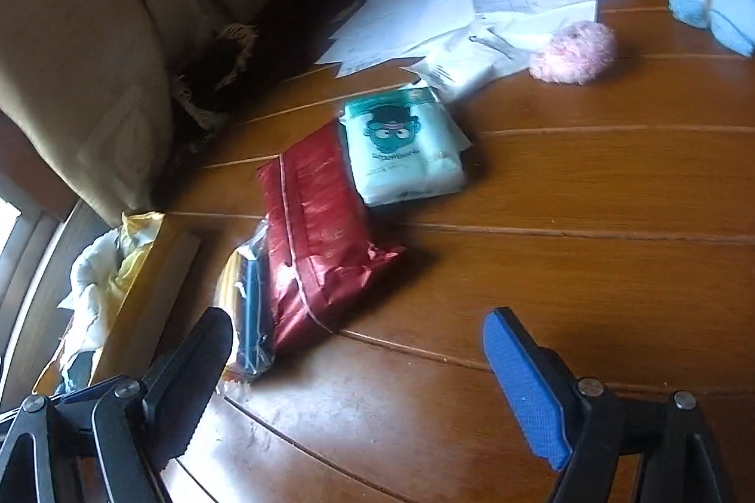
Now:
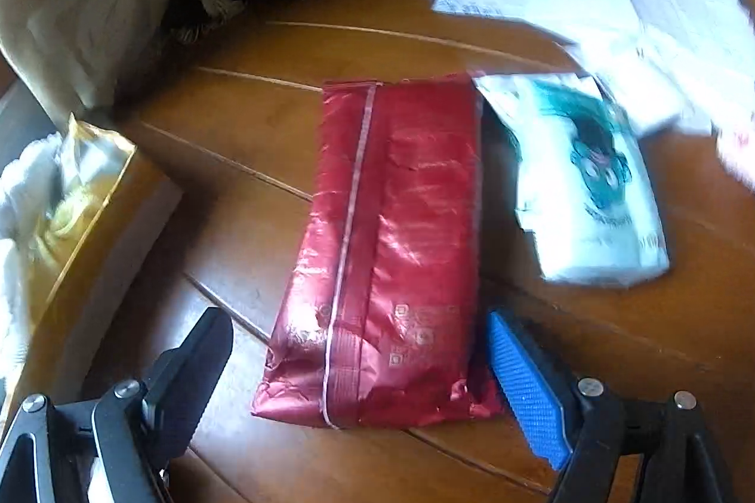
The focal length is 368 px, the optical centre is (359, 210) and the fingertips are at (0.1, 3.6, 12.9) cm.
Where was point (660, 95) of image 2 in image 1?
[475, 62]
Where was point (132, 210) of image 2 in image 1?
[164, 254]
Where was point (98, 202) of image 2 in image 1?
[144, 253]
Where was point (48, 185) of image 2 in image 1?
[113, 255]
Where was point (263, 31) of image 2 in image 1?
[240, 130]
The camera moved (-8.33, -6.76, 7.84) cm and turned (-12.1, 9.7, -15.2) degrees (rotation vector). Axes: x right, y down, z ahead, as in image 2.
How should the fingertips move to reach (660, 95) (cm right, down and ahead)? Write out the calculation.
In image 1: (475, 62)
Lens distortion: too large to triangulate
Estimated depth ≈ 13.8 cm
Right of the camera ≈ 15.9 cm
Down from the camera ≈ -6.0 cm
From the fingertips = (right, down, depth) - fingertips = (15.9, -6.0, 13.8) - (0.1, 3.6, 12.9) = (15.8, -9.6, 0.9) cm
Would the fingertips close on that exact spot? no
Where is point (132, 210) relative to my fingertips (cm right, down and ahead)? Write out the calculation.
In image 1: (164, 254)
Lens distortion: large, but it mostly cancels out here
Without the rotation = (164, 254) rotated by (12.1, -9.7, 15.2) degrees = (78, 109)
Parallax in y = 109 - 210 = -101 px
Pixels from centre = 109 - 210 = -101 px
Depth = (focal length * move down - pixels from centre * move ahead) / parallax = (368 * (-6.76) - (-101) * 7.84) / (-101) = (-2487.68 - (-791.84)) / (-101) = -1695.84 / (-101) = 16.8 cm
Right of the camera ≈ -12.1 cm
Down from the camera ≈ 0.0 cm
From the fingertips = (right, down, depth) - fingertips = (-12.1, 0.0, 16.8) - (0.1, 3.6, 12.9) = (-12.2, -3.6, 3.9) cm
Would the fingertips close on that exact spot? no
